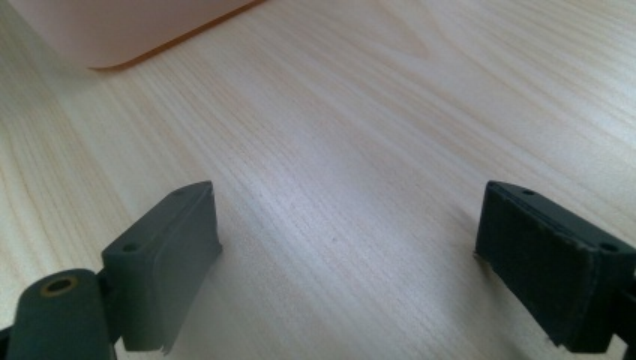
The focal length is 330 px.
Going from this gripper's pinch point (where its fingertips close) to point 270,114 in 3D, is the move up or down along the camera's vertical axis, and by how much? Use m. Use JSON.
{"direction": "up", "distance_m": 0.040}

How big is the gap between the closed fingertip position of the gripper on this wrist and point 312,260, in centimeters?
3.3

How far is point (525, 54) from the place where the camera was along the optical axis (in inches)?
6.97

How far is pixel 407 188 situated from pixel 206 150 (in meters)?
0.096

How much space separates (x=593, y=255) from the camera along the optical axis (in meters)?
0.062

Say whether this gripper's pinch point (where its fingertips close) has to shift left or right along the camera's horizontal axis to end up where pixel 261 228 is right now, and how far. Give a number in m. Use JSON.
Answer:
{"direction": "left", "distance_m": 0.032}

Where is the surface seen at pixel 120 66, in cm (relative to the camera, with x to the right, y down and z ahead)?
(-11.6, -6.7, 19.1)

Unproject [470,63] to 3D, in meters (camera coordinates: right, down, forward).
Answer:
(0.083, -0.063, 0.176)

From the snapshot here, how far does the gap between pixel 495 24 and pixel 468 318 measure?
0.166 m

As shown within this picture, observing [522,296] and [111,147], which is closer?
[522,296]

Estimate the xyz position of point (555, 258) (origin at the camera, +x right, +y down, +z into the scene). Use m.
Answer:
(0.052, 0.017, 0.070)

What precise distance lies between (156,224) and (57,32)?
0.507 ft

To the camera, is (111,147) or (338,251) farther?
(111,147)

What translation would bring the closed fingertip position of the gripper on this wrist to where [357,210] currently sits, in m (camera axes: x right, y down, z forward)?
(0.008, 0.007, 0.027)

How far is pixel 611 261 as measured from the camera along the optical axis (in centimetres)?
6.2

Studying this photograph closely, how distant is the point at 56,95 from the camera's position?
0.183 meters

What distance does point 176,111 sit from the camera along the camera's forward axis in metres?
0.172

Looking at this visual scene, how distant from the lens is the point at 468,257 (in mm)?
127

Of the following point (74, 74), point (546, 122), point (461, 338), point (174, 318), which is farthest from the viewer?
point (74, 74)

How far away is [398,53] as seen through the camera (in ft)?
0.601

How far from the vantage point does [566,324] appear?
6.9cm

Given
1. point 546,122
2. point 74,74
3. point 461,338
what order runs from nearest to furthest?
1. point 461,338
2. point 546,122
3. point 74,74

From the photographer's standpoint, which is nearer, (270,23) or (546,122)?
(546,122)

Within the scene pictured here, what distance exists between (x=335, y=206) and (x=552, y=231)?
8.3 centimetres

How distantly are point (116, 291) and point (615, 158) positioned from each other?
0.192m

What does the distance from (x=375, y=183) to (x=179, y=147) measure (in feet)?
0.318

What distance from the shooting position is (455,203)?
0.138 m
